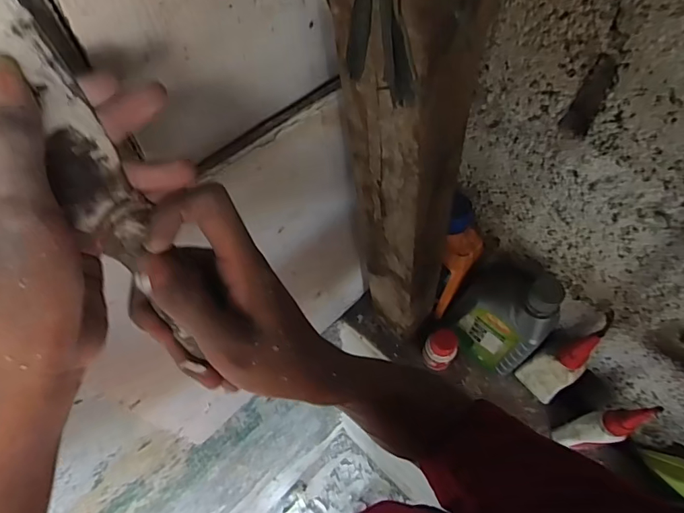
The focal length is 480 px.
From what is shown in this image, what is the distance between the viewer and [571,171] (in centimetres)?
40.6

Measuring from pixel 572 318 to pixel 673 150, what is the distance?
259 millimetres

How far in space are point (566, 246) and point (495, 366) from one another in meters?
0.226

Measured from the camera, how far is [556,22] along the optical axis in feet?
1.087

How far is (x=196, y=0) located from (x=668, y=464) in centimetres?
67.1

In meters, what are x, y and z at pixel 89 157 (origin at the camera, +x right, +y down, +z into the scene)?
(-0.107, -0.042, 0.202)

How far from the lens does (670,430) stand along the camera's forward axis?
54.6 centimetres

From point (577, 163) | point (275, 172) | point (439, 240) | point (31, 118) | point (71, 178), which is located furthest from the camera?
point (439, 240)

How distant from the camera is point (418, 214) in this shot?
0.360 m

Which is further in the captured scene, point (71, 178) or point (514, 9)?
point (514, 9)

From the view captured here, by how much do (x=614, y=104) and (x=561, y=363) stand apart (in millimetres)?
328

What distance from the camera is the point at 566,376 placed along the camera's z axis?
0.569 meters

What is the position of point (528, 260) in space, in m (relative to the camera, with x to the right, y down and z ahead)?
(0.211, 0.005, 0.540)

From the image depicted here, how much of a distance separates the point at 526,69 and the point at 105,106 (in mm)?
308

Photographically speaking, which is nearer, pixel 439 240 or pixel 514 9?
pixel 514 9

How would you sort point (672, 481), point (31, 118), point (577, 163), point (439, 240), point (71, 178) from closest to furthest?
point (31, 118), point (71, 178), point (577, 163), point (439, 240), point (672, 481)

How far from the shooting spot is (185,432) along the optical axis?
56.1 centimetres

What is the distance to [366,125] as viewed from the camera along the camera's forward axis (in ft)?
1.041

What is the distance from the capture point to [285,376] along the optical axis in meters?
0.239

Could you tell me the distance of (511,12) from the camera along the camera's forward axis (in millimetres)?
352

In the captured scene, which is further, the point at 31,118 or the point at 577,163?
the point at 577,163

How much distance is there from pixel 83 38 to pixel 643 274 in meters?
0.446

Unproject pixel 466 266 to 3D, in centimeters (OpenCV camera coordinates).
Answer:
(14.7, 1.1, 56.1)
